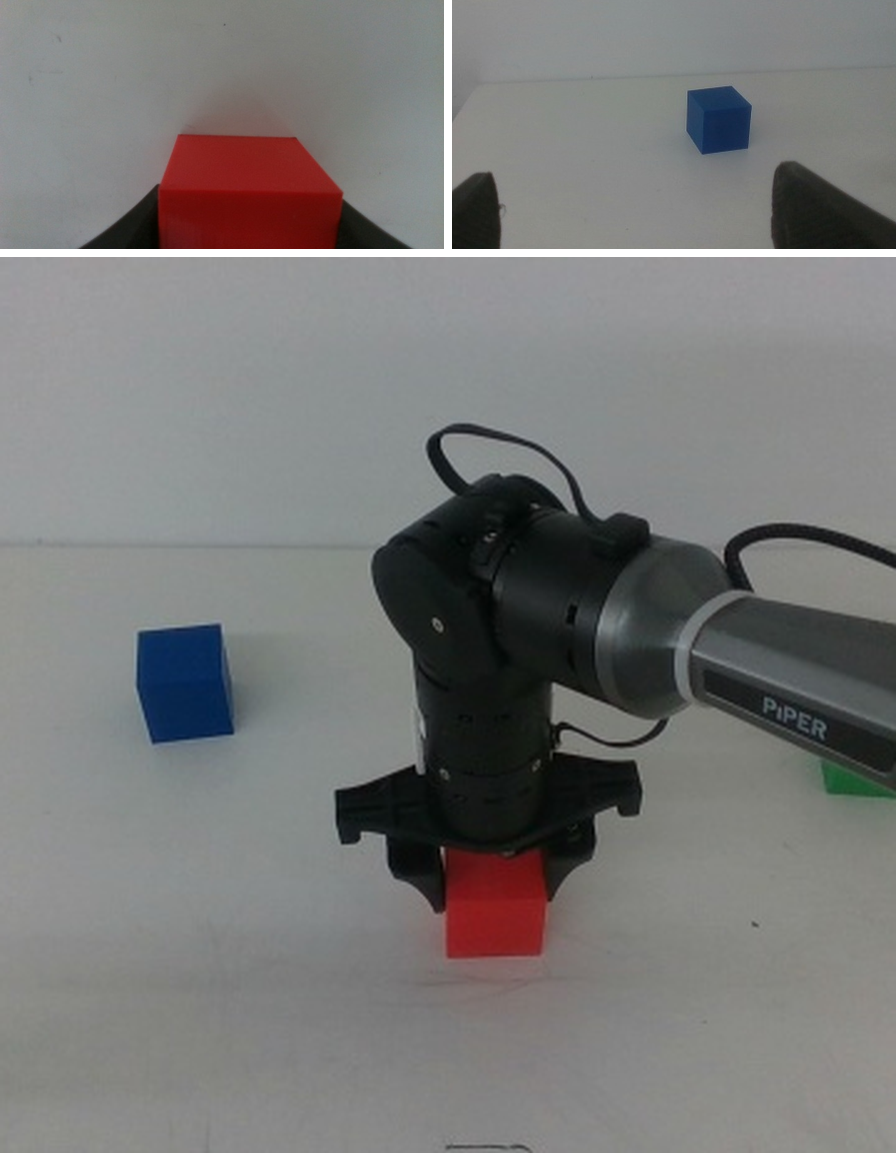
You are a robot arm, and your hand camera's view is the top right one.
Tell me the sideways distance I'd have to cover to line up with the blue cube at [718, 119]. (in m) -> The arm's lateral step to align the jaws with the blue cube at [718, 119] is 0.090 meters right.
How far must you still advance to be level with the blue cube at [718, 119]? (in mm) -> Along the tool axis, the blue cube at [718, 119] sits beyond the tool tip by 306 millimeters.
